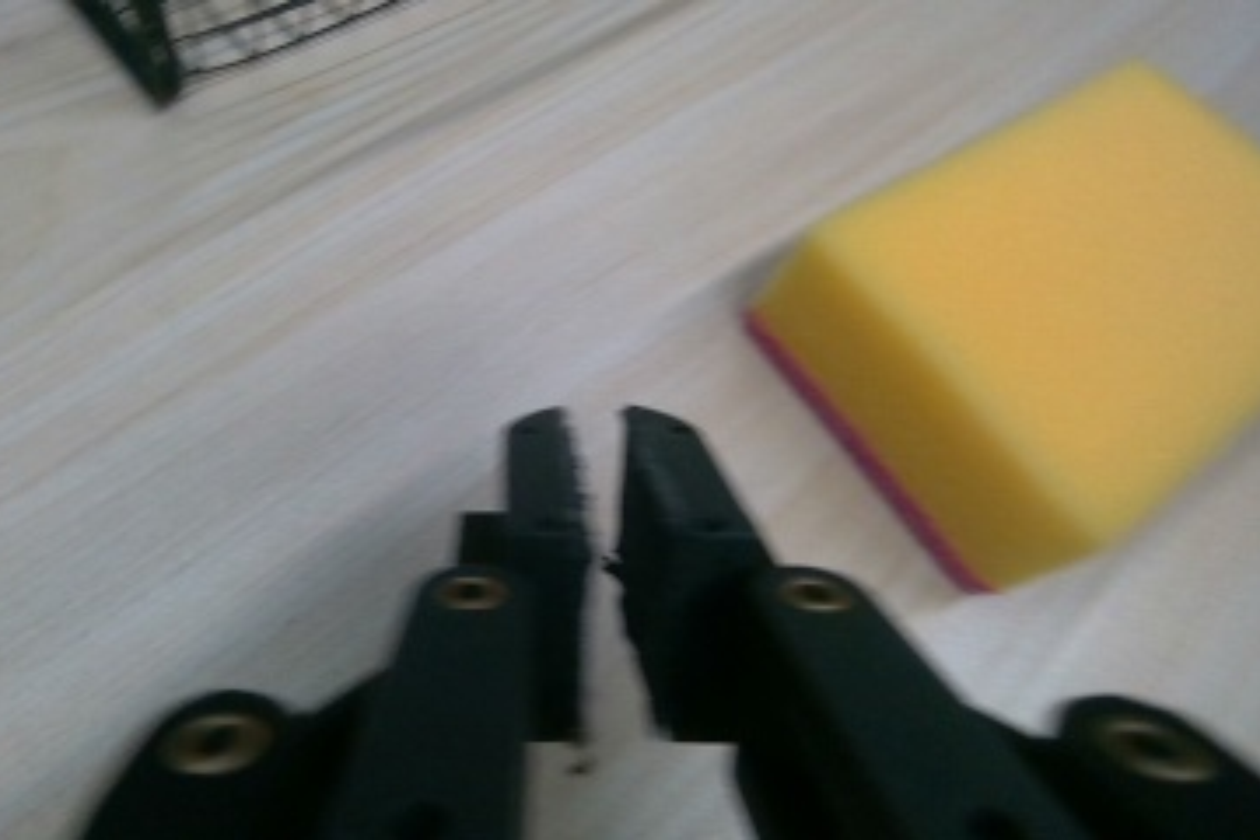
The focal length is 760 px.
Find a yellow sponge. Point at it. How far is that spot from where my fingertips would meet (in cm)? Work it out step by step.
Where the fingertips would meet: at (593, 470), depth ≈ 11.4 cm
Yellow sponge: at (1009, 323), depth ≈ 13.2 cm
Ahead = object depth − fingertip depth = 13.2 − 11.4 = 1.8 cm
Right of the fingertips ≈ 7.5 cm
Down from the fingertips ≈ -2.4 cm
Straight-line distance = √(ahead² + right² + down²) = √(1.8² + 7.5² + (-2.4)²) = 8.1 cm
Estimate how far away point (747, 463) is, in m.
0.147
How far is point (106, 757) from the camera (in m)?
0.112
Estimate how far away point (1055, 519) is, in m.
0.120
